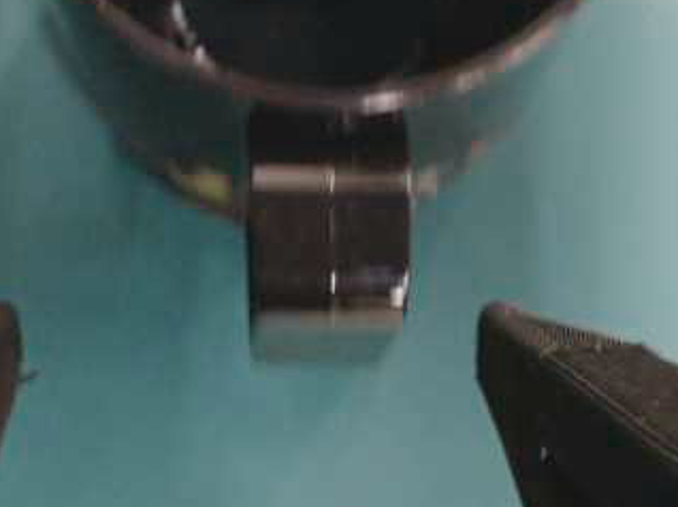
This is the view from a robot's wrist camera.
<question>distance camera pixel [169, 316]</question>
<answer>About 20.1 cm</answer>
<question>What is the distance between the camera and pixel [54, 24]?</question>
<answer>About 21.2 cm</answer>
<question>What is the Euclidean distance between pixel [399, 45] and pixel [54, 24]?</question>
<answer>About 5.4 cm</answer>
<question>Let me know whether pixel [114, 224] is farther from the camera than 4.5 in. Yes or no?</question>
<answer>Yes</answer>
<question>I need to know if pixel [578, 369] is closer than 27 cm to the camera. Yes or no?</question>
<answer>Yes</answer>
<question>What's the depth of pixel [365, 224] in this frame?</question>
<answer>About 14.5 cm</answer>
